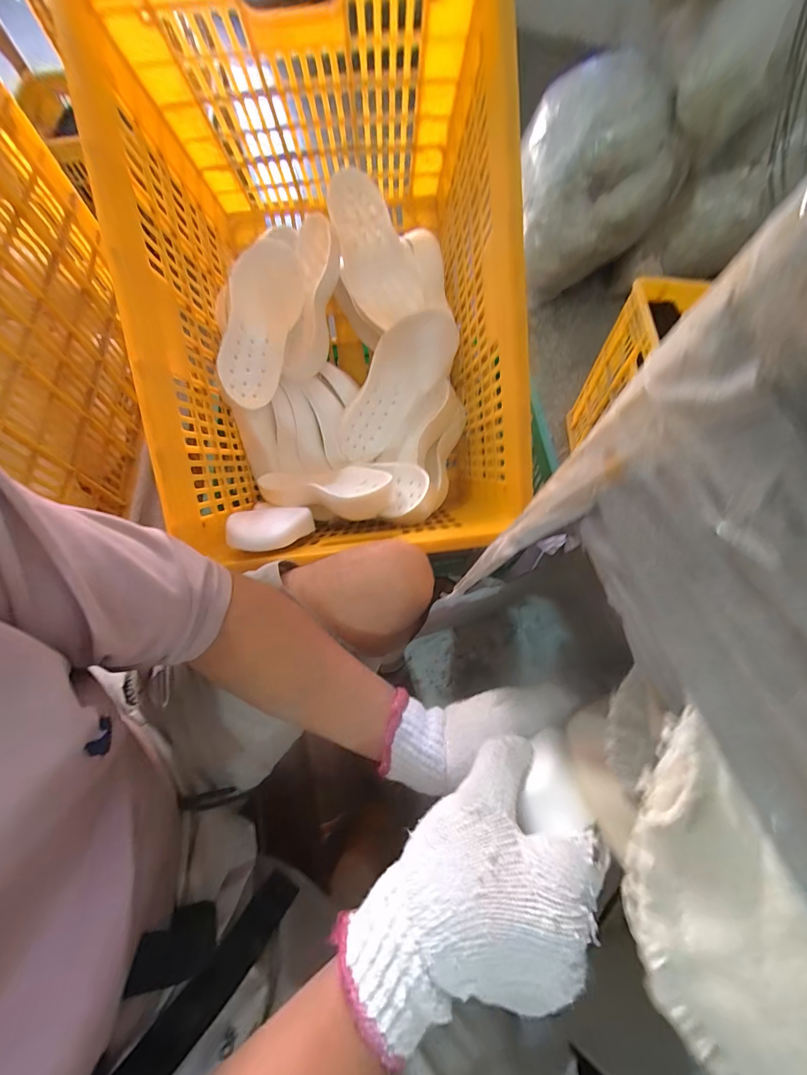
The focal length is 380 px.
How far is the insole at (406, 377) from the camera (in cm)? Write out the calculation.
Edge pixels: (449, 311), (342, 454)
Actual size: about 32.3 cm
Size in pixels = sqrt((449 - 342)^2 + (454 - 311)^2) = 179 px
Distance from the camera = focal length * actual size / size in pixels = 380 * 32.3 / 179 = 68.6 cm
